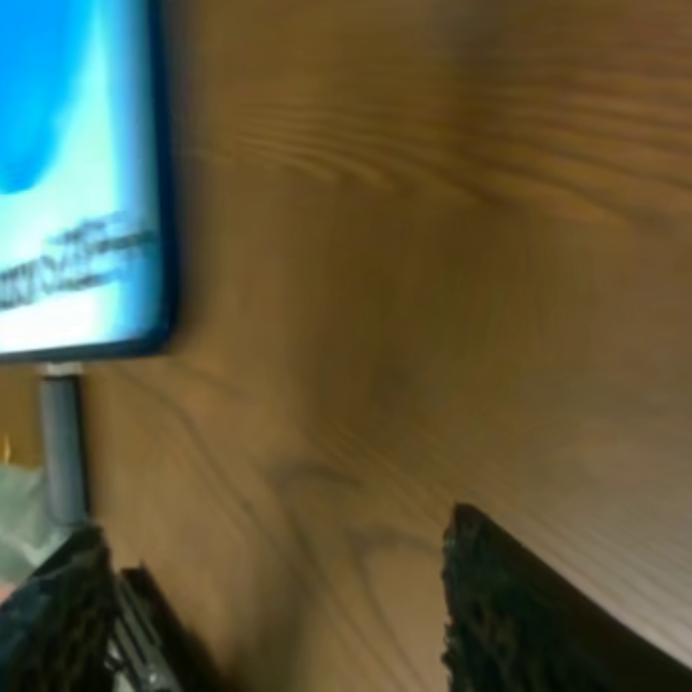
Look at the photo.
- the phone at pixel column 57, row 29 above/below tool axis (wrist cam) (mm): 72 up
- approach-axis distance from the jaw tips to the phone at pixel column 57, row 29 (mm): 36
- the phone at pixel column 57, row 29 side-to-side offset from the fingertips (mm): 31 left
